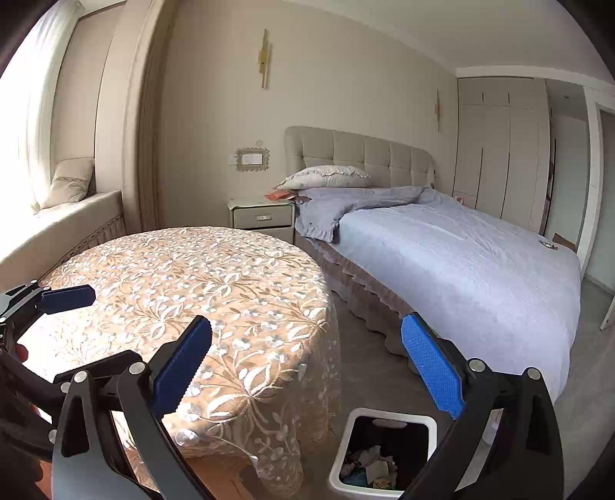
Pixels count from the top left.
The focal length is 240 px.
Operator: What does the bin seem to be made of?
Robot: It seems to be made of plastic.
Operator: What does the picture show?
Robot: A bedroom with a made bed, a round table under a floral cloth, a nightstand, an open bin on the floor, and black gripper parts with blue pads in the foreground.
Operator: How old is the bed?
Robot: Can't tell from the photo.
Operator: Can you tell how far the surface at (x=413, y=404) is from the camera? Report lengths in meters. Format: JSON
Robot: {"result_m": 0.68}
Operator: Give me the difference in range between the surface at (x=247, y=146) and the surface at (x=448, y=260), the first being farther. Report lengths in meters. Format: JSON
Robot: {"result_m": 1.05}
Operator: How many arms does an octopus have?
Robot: Eight.
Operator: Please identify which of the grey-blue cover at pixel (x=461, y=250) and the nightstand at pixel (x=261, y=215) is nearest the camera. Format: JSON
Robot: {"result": "grey-blue cover"}
